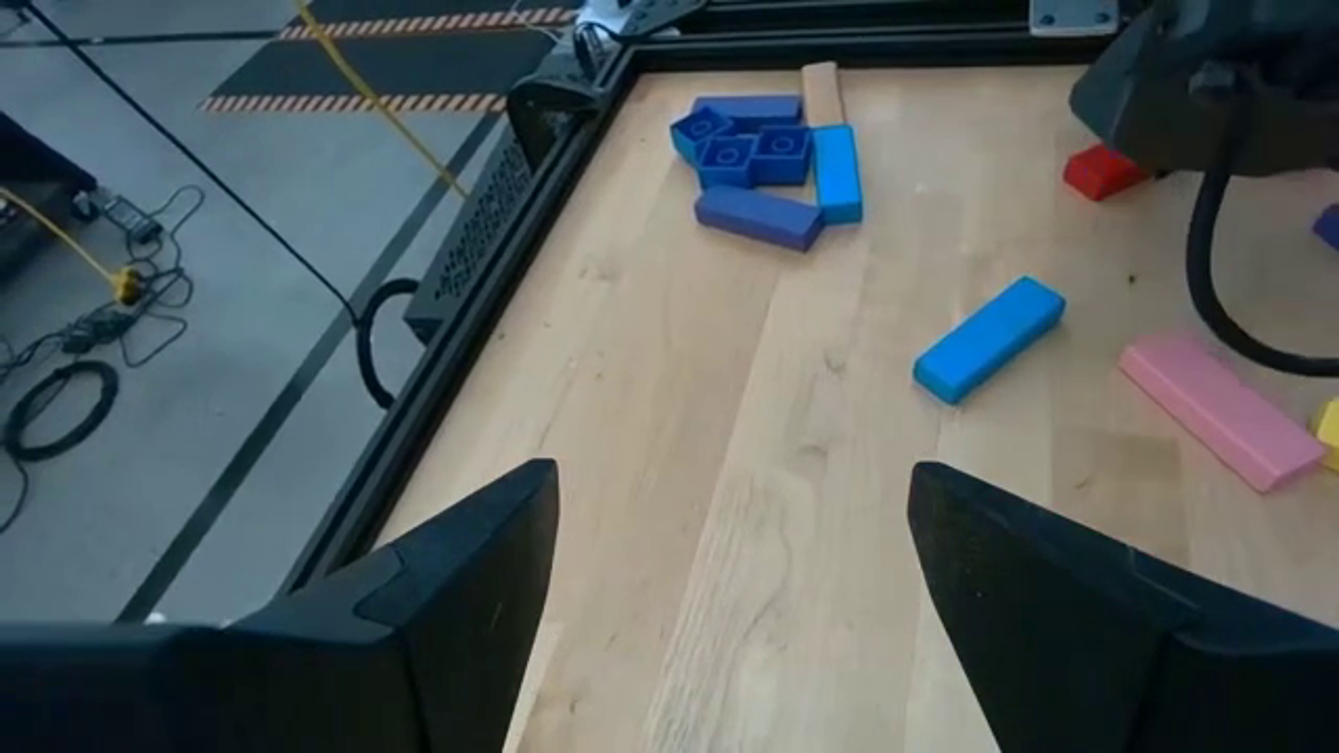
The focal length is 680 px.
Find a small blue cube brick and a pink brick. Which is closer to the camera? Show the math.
Small blue cube brick: at (783, 153), depth ≈ 41.7 cm
Pink brick: at (1266, 448), depth ≈ 26.1 cm
Compare the depths: 26.1 < 41.7
Answer: pink brick
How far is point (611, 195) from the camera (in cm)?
45.6
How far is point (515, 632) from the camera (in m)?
0.086
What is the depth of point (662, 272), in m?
0.404
